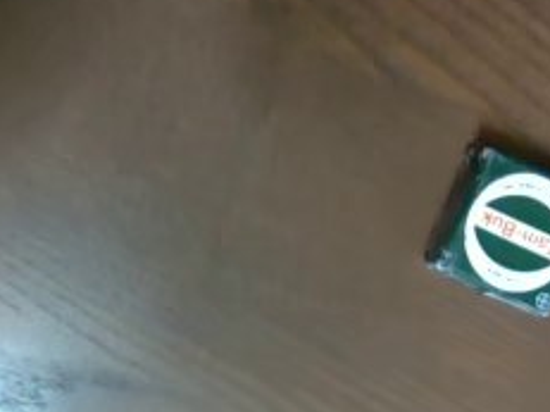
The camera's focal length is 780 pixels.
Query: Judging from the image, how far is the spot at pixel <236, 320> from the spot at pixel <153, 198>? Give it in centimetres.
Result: Approximately 7 centimetres.
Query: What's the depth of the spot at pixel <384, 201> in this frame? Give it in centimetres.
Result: It's about 39 centimetres away.
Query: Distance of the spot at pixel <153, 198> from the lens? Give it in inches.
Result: It's about 15 inches away.
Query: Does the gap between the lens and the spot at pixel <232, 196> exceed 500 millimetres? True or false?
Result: false
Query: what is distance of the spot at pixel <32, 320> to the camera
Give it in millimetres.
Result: Roughly 364 millimetres.
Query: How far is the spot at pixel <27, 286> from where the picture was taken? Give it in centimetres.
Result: Looks like 36 centimetres.
